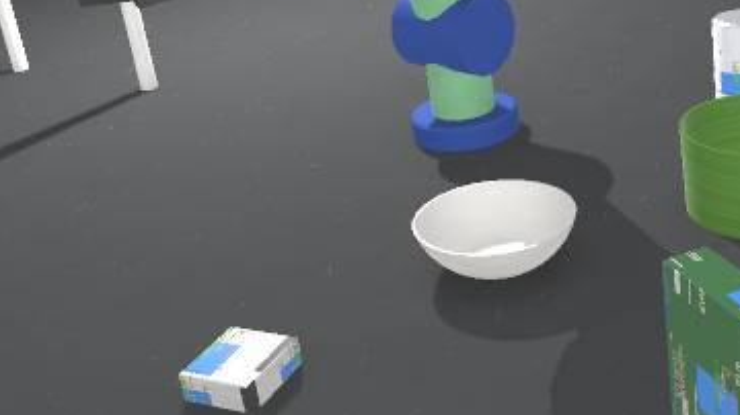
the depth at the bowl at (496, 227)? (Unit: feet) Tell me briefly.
In this image, the depth of the bowl at (496, 227) is roughly 3.8 feet.
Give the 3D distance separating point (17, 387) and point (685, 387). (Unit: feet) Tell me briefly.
The straight-line distance between point (17, 387) and point (685, 387) is 2.1 feet.
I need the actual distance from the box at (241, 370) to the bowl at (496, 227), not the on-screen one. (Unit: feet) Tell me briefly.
Between the box at (241, 370) and the bowl at (496, 227), the distance is 1.1 feet.
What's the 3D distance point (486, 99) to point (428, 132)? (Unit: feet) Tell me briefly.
Measured point to point, point (486, 99) and point (428, 132) are 0.3 feet apart.
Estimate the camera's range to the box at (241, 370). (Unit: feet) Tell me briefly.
From the lens, the box at (241, 370) is about 3.2 feet away.
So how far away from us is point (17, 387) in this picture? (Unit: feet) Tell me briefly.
The range from the camera to point (17, 387) is 3.5 feet.
